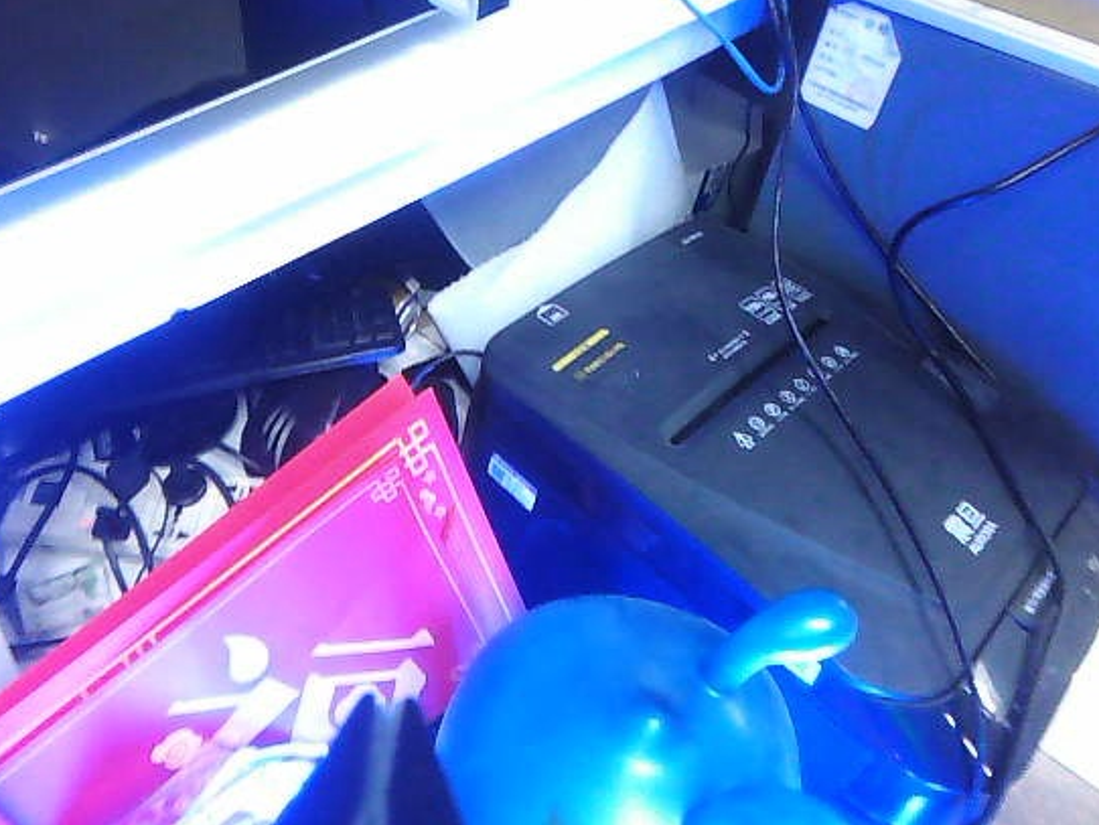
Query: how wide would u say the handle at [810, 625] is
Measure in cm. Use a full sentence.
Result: The handle at [810, 625] measures 2.4 cm across.
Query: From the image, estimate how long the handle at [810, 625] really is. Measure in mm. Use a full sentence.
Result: Tip to tip, the handle at [810, 625] measures about 70 mm.
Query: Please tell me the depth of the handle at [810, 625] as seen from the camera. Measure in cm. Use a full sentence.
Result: In this image, the depth of the handle at [810, 625] is roughly 38.1 cm.
